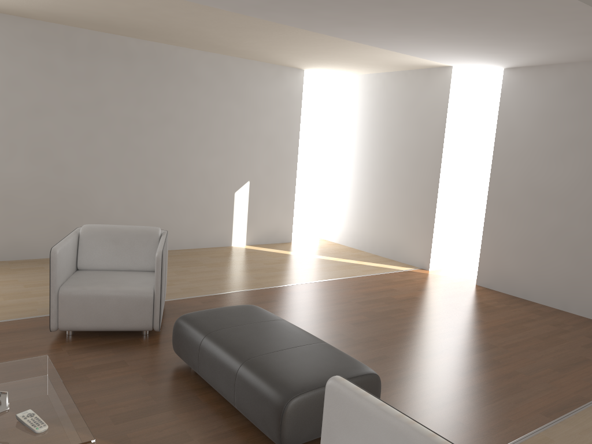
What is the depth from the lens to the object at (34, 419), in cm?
205.6
